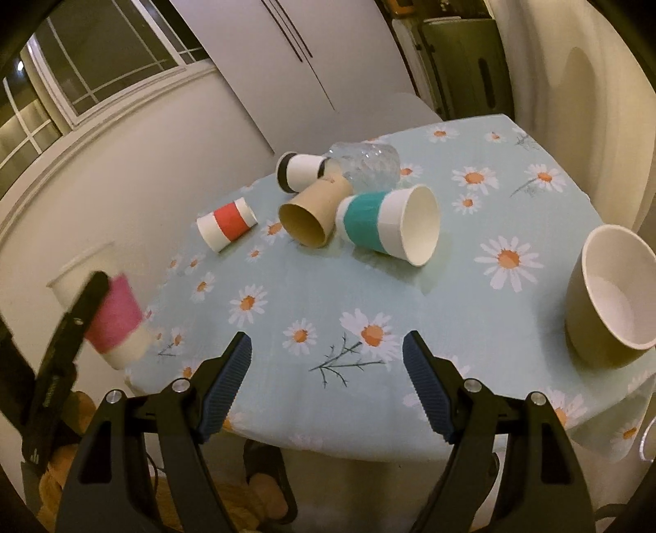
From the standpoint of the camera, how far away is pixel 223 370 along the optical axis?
8.6 cm

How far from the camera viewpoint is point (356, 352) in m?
0.21

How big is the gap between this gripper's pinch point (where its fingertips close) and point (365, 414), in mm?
94

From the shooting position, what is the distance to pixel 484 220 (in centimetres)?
22.8

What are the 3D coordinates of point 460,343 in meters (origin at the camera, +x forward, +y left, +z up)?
(0.174, -0.108, -0.057)

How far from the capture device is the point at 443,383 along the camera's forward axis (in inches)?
2.98

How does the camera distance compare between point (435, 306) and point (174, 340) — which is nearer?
point (435, 306)

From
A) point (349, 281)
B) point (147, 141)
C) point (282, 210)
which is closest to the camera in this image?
point (349, 281)

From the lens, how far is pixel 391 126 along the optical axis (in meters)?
0.55

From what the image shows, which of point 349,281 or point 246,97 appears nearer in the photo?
point 349,281

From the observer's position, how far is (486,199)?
9.52 inches

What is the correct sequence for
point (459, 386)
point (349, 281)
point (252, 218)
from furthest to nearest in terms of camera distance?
point (252, 218) → point (349, 281) → point (459, 386)

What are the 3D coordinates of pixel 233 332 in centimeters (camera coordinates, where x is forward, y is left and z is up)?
(29.5, 11.5, -7.5)

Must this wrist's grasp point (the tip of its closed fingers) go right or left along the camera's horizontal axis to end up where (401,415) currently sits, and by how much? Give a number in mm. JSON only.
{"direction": "right", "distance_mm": 57}

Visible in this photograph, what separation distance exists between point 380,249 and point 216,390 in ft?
0.64

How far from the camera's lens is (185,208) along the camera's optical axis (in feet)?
3.04

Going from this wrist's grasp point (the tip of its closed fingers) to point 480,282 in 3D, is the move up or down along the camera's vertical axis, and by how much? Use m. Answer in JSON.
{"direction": "up", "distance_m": 0.027}

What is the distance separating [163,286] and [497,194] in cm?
62.5

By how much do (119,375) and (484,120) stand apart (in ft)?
3.69

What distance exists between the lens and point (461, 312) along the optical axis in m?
0.19

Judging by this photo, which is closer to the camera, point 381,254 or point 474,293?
point 474,293

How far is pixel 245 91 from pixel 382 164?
1.45 metres

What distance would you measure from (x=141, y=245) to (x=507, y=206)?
0.99m

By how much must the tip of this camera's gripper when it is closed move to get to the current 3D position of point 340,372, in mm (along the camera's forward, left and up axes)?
(78, -12, -50)

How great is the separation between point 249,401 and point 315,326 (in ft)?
0.35

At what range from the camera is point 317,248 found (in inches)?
12.52

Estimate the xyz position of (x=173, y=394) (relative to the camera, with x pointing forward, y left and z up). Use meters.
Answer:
(0.068, 0.052, -0.042)
